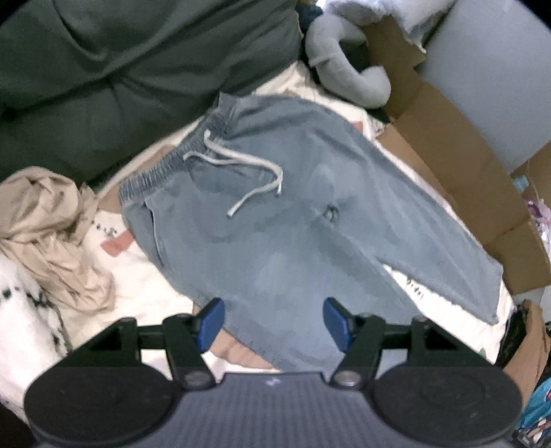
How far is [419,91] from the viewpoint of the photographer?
58.5 cm

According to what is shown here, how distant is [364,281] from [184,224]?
0.315m

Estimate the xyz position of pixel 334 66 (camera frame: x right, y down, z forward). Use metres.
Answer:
(0.133, -0.372, 0.460)

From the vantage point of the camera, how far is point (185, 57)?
0.340 metres

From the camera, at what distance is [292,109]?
0.477 meters

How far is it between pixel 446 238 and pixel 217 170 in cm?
55.2

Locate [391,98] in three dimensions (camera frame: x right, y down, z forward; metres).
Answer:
(0.373, -0.436, 0.662)

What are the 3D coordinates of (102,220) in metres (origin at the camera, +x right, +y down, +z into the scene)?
(-0.294, -0.025, 0.363)

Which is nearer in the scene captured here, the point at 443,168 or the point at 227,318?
the point at 227,318

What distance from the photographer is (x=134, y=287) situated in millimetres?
339

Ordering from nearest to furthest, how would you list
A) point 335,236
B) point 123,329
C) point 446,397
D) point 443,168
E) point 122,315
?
1. point 446,397
2. point 123,329
3. point 122,315
4. point 335,236
5. point 443,168

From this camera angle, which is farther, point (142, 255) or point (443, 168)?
point (443, 168)

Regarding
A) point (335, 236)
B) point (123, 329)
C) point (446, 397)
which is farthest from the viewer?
point (335, 236)

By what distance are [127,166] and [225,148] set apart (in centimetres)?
19.7

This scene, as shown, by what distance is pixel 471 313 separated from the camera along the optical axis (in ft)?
1.503

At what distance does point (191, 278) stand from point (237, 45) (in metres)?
0.432

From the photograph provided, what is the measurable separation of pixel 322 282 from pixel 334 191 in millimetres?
169

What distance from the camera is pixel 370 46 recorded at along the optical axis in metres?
0.565

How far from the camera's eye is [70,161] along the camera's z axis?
29.6 centimetres

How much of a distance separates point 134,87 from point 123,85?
0.019 m

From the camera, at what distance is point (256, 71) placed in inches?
17.79

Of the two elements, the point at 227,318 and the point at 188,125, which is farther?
the point at 188,125

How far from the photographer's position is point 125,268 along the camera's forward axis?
1.127 ft
